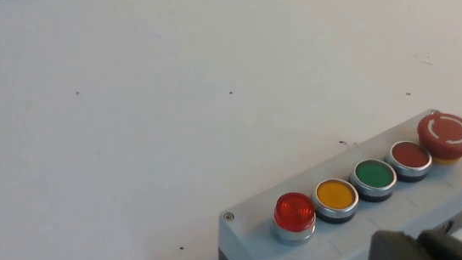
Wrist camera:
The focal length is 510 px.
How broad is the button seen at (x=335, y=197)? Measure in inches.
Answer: Approximately 1.1 inches
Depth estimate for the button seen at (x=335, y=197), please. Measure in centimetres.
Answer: Approximately 32.6 centimetres
